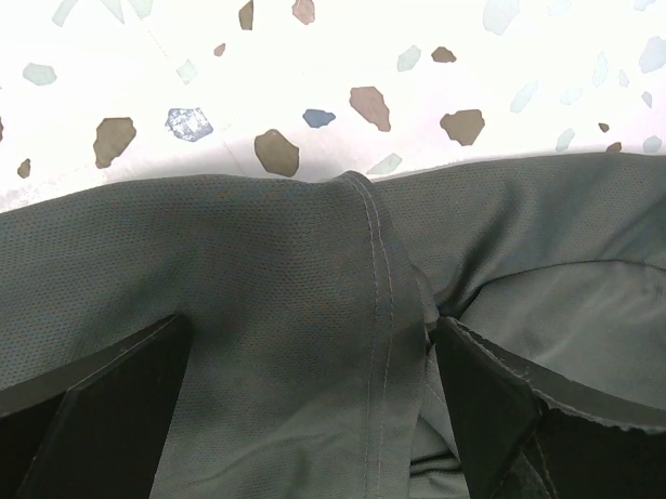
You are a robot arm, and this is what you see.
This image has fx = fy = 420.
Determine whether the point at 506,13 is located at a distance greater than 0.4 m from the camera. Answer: No.
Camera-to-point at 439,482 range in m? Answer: It's 0.193 m away.
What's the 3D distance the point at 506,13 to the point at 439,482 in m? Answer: ~0.205 m
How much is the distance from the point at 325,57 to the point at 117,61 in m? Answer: That's roughly 0.071 m.
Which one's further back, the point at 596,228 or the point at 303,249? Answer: Farther: the point at 596,228
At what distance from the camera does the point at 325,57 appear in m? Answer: 0.155 m, roughly.
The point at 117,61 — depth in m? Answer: Looks like 0.140 m.
